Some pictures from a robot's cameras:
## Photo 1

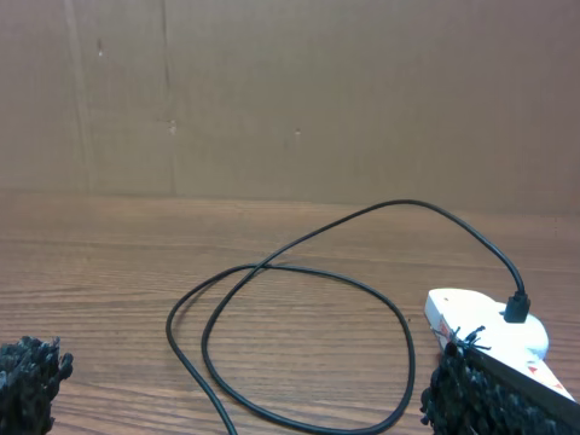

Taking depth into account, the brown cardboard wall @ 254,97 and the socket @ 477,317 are 16.1 inches apart.
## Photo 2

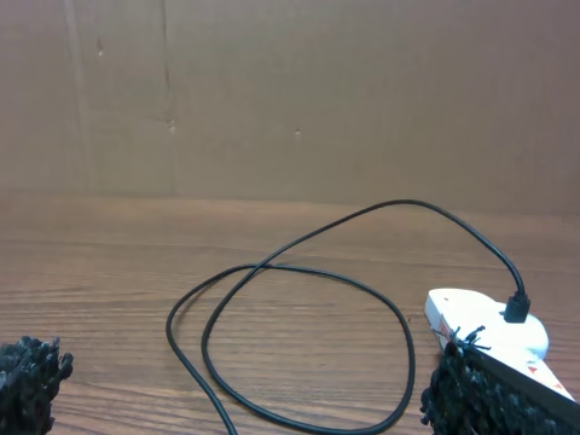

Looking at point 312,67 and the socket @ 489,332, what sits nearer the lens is the socket @ 489,332.
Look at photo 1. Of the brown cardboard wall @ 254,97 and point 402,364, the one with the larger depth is the brown cardboard wall @ 254,97.
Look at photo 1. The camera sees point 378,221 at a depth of 23.3 inches.
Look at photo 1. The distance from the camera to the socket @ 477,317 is 12.8 inches.
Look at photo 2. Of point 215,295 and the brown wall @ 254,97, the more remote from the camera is the brown wall @ 254,97.
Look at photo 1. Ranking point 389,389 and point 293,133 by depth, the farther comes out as point 293,133.
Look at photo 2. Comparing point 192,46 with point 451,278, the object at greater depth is point 192,46.
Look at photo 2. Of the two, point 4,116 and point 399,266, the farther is point 4,116.
